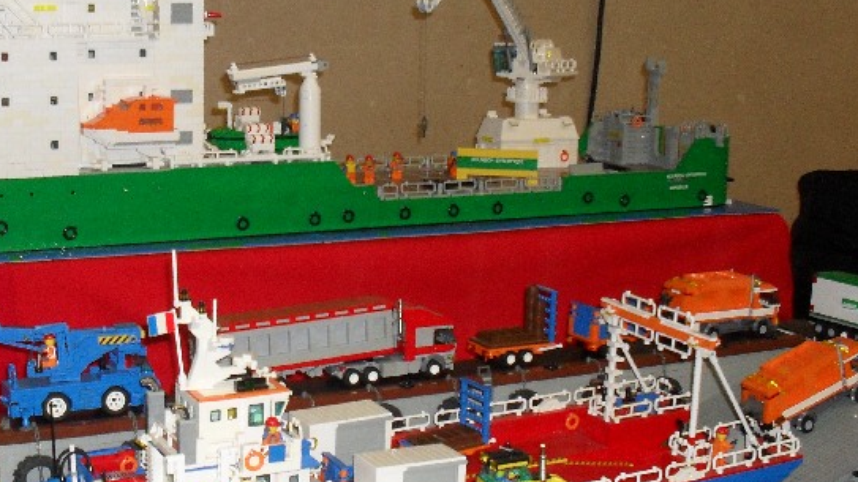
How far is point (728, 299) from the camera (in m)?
1.708
